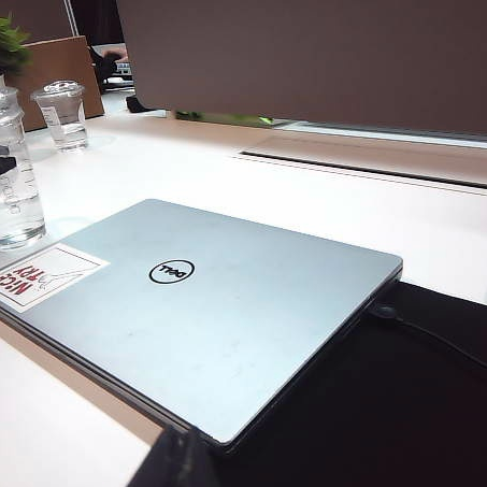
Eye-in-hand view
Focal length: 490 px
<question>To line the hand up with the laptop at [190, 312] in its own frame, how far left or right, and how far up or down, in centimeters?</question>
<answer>2 to the left, 15 down</answer>
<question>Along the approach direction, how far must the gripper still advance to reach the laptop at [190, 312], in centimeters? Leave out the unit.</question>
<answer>23</answer>
